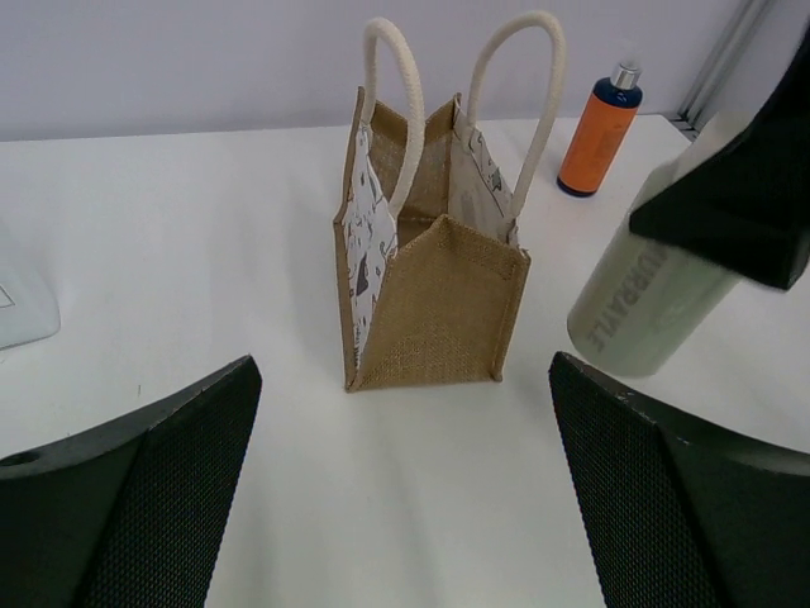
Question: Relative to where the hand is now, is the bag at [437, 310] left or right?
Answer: right

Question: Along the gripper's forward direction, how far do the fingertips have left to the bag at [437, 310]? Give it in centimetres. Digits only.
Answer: 17.6

